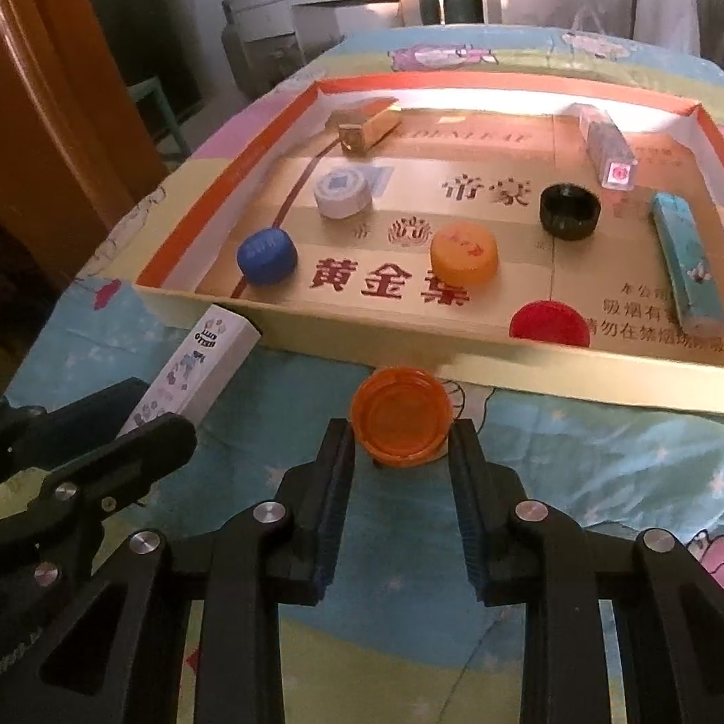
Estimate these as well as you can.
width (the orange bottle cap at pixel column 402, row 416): 3.0 cm
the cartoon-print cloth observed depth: 10.4 cm
